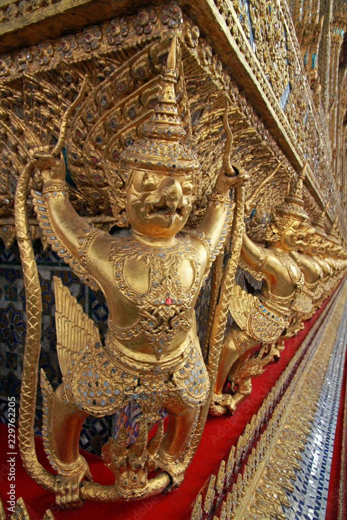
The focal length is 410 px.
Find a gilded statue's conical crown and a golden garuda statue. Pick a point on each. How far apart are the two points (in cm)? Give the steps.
Gilded statue's conical crown: at (163, 132), depth ≈ 85.2 cm
Golden garuda statue: at (136, 305), depth ≈ 86.5 cm
Difference across the image ≈ 36.4 cm
Depth difference = 86.5 - 85.2 = 1.3 cm
Total distance = sqrt(difference across the image^2 + depth difference^2) = sqrt(36.4^2 + 1.3^2) = 36.4 cm
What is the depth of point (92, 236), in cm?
92.7
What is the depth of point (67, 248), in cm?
93.0
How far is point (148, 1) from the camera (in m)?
0.823
